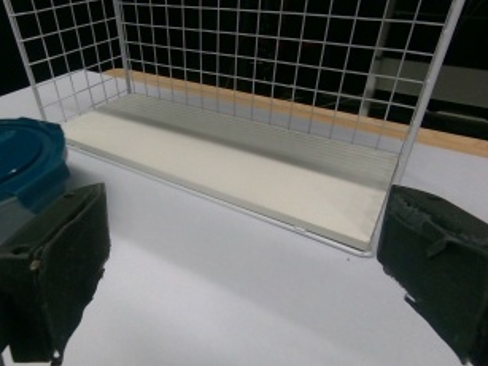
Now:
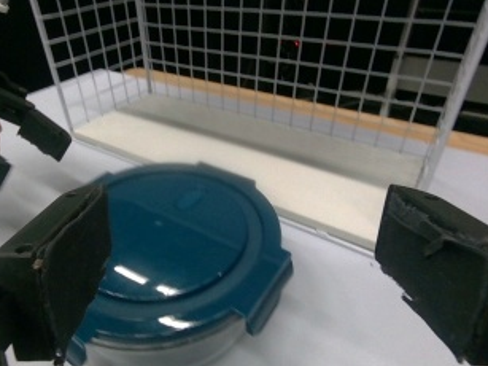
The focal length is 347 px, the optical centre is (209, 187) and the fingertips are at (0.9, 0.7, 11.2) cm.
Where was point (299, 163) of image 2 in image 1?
[277, 161]
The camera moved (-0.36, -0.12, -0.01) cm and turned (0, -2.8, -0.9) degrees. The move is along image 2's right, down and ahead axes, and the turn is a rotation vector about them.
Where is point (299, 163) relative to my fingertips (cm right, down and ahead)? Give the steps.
In image 1: (277, 161)
Lens distortion: small
Without the rotation = (277, 161) rotated by (0, 2.8, 0.9) degrees = (295, 162)
Shift in x = 295 - 299 = -4 px, too small to triangulate
Depth by eye ≈ 36.5 cm
Right of the camera = (x - centre x) · depth / focal length = (299 - 209) · 36.5 / 347 = 9.5 cm
Down from the camera = (y - centre y) · depth / focal length = (163 - 187) · 36.5 / 347 = -2.5 cm
Offset = (right, down, depth) - fingertips = (9.5, -2.5, 36.5) - (0.9, 0.7, 11.2) = (8.6, -3.2, 25.3) cm
Between the fingers? no
